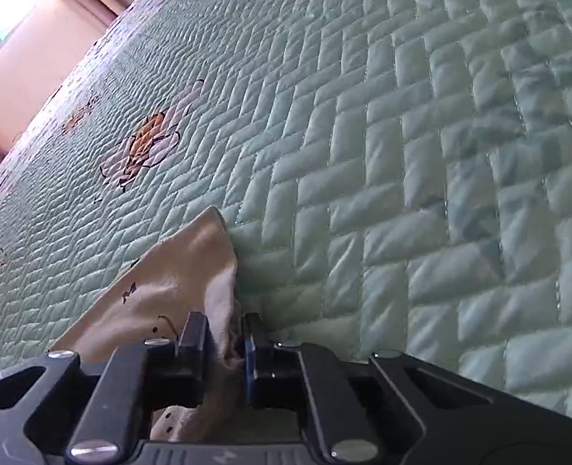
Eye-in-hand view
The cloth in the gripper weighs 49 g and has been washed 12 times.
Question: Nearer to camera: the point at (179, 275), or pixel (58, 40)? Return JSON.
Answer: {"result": "point at (179, 275)"}

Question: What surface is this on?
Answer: A pale green quilted cover

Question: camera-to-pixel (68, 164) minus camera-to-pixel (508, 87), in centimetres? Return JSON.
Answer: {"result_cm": 37.1}

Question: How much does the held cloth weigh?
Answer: The held cloth weighs 49 g.

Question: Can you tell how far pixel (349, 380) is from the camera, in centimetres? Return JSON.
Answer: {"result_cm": 8.5}

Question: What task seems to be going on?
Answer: Picking up or folding cloth

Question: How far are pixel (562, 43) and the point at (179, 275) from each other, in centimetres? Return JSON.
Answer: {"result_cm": 17.2}

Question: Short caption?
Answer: A black gripper pinches a beige patterned cloth above a pale green quilted cover.

